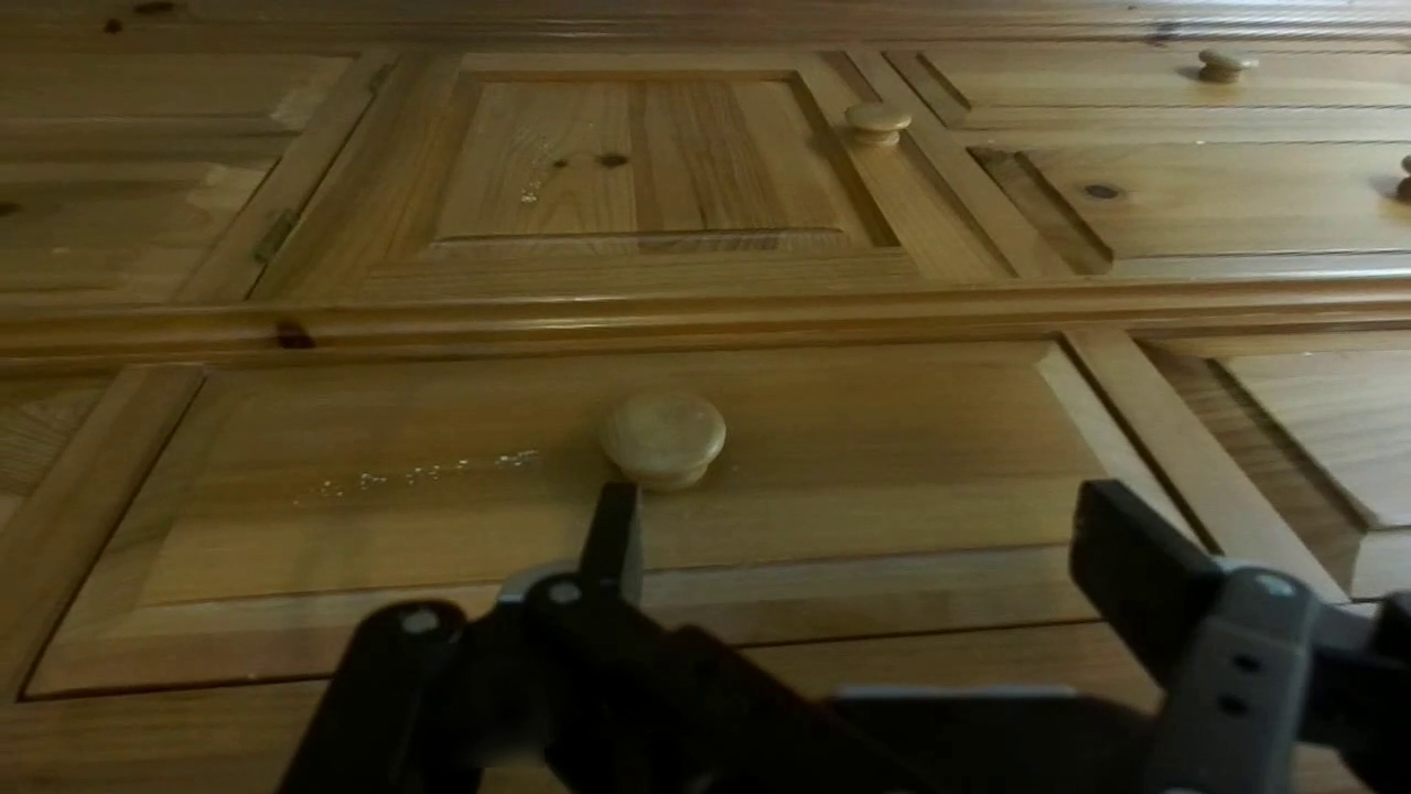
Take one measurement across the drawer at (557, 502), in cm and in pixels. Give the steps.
Actual size ~ 36.5 cm
Edge pixels: (116, 534), (1140, 460)
Size in pixels = sqrt((1140 - 116)**2 + (534 - 460)**2) = 1027 px
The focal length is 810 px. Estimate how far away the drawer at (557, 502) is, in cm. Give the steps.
Depth = focal length * actual size / size in pixels = 810 * 36.5 / 1027 = 28.8 cm
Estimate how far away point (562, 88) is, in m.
0.580
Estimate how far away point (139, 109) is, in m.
0.542
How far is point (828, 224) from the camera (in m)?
0.424
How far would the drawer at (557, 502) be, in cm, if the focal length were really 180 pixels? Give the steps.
Depth = focal length * actual size / size in pixels = 180 * 36.5 / 1027 = 6.4 cm
